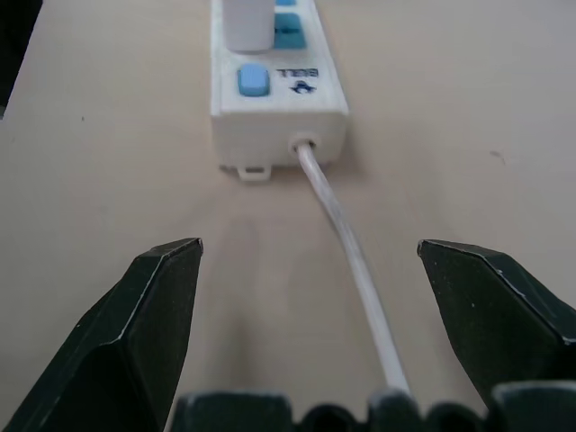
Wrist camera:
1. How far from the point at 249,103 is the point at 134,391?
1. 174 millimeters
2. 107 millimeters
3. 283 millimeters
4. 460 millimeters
2
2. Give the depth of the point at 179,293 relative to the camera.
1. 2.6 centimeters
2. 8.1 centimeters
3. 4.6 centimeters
2
